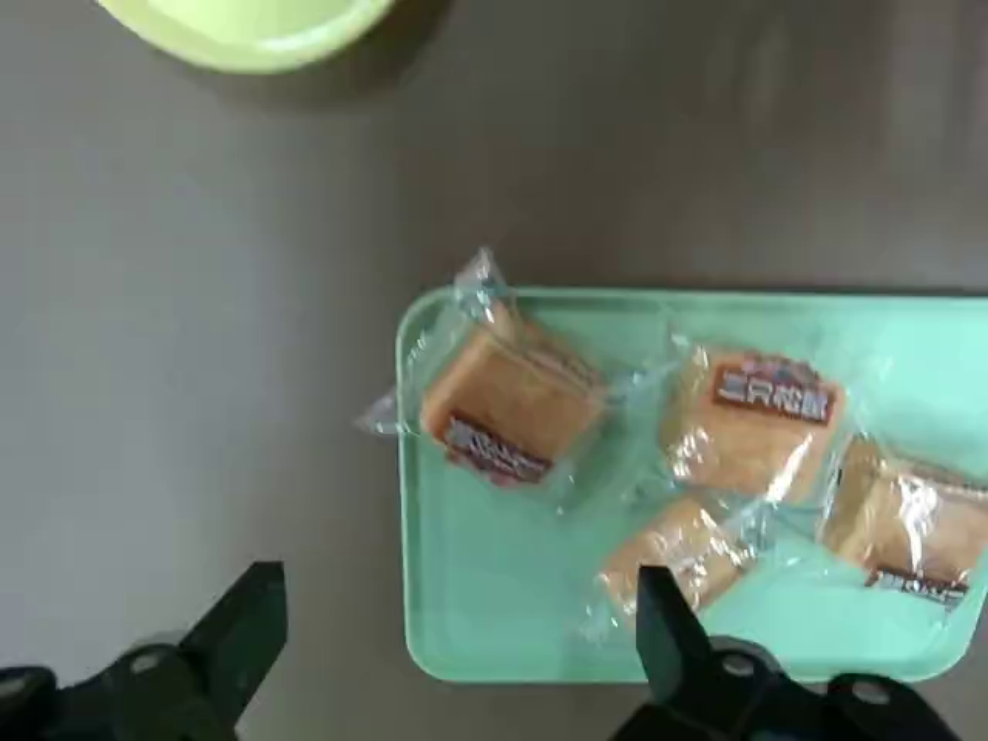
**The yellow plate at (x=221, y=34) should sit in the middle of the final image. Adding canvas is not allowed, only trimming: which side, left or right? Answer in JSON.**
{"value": "right"}

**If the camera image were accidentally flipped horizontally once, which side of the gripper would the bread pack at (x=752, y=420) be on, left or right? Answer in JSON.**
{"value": "left"}

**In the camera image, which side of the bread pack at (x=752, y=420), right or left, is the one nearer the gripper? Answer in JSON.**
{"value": "left"}

